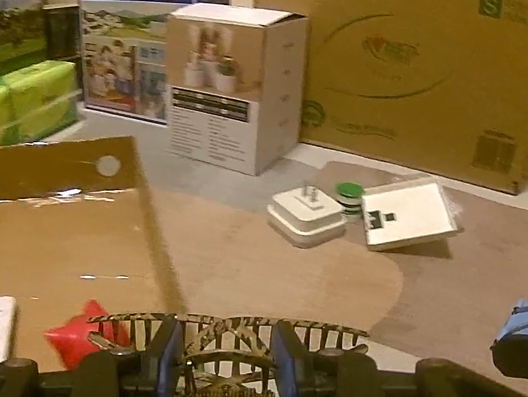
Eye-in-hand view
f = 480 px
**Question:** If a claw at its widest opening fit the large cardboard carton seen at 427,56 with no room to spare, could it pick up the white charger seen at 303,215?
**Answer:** Yes

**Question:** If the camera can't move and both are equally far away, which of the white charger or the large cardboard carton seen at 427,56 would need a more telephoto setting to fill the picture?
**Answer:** The white charger

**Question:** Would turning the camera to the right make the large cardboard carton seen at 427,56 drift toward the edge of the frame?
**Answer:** No

